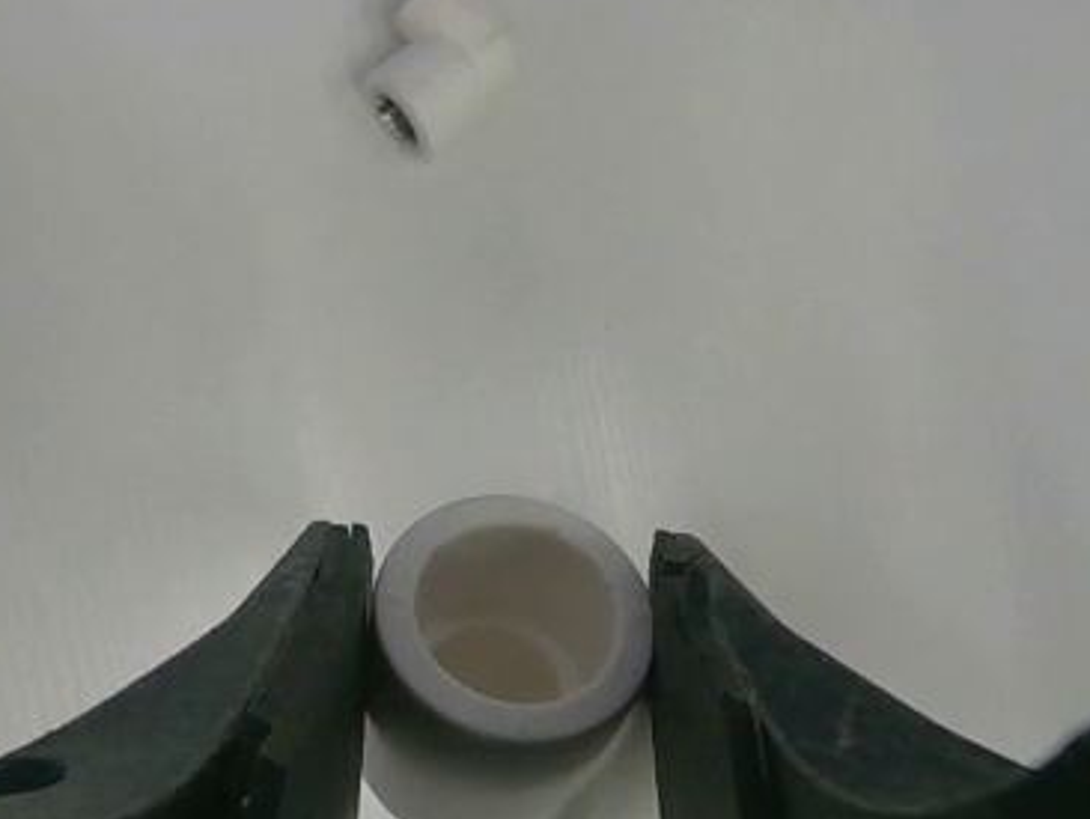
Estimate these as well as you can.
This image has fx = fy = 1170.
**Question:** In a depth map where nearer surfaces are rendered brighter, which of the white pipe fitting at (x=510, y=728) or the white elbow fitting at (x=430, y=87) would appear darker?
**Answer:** the white elbow fitting

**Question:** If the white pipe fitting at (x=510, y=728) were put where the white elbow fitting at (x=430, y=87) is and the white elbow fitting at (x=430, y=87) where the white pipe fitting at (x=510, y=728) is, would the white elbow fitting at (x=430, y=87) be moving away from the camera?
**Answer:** no

